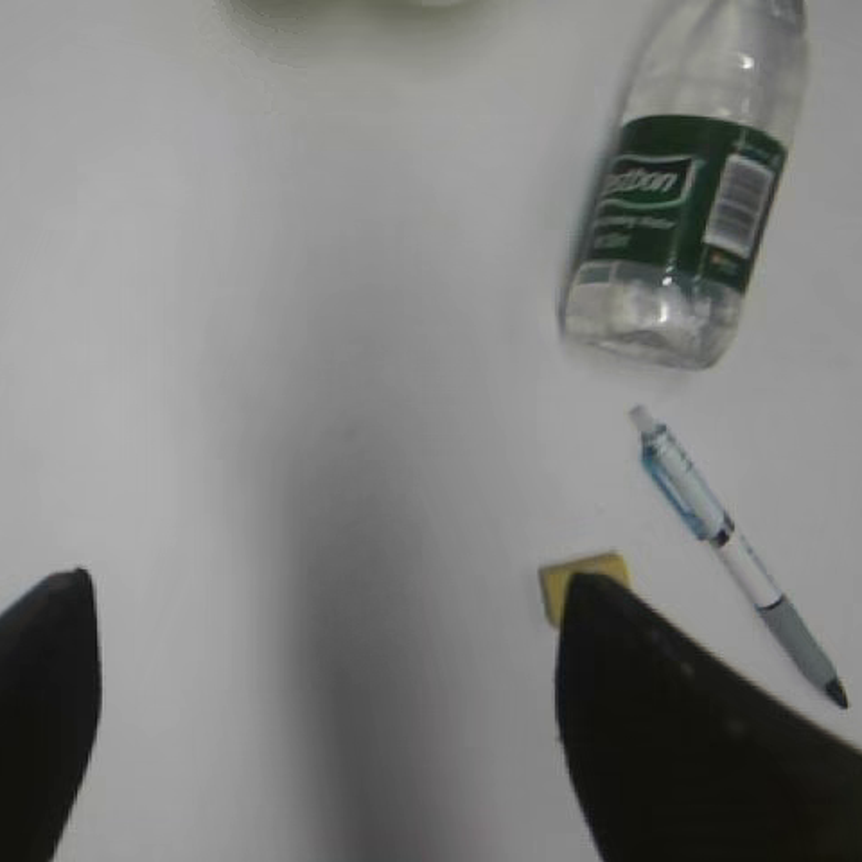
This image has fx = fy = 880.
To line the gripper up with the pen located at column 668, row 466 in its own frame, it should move 13.8 centimeters to the right and 7.3 centimeters down.
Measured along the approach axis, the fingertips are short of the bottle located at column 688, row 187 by 20.4 centimeters.
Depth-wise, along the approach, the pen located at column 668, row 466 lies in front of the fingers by 21.8 centimeters.
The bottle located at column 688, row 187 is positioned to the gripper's right.
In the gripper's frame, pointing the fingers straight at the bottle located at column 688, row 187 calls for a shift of 12.3 centimeters to the right and 3.6 centimeters up.
